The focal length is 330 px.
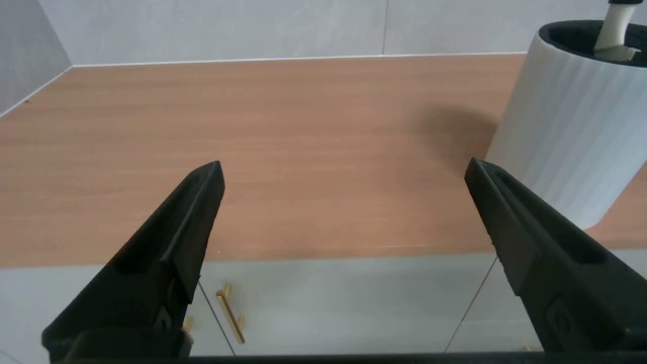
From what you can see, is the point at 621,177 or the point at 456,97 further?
the point at 456,97

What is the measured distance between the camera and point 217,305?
47.5cm

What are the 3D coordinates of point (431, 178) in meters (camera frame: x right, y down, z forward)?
(0.156, -0.008, 0.477)

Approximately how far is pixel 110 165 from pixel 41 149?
149 mm

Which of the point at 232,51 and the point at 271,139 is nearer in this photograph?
the point at 271,139

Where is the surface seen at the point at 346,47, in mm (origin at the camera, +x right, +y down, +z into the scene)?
(57, -347, 831)

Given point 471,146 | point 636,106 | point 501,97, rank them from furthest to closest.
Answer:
point 501,97
point 471,146
point 636,106

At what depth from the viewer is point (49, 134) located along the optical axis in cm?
57.7

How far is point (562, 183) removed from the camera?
365 mm

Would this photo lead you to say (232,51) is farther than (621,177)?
Yes

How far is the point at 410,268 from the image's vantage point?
0.434 metres

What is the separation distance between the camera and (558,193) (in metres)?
0.373

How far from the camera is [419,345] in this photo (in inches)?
25.65

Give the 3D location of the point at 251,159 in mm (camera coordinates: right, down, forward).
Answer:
(-114, -39, 517)

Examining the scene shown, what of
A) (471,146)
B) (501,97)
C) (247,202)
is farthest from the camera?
(501,97)

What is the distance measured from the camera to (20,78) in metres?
0.686

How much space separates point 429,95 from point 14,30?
0.875 meters

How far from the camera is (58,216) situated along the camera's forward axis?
425 mm

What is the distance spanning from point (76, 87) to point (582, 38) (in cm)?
92.4

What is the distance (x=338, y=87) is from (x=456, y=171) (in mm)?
339

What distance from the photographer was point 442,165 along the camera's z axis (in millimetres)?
502

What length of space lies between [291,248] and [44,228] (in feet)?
1.054

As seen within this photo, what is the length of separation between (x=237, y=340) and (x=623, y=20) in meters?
0.655
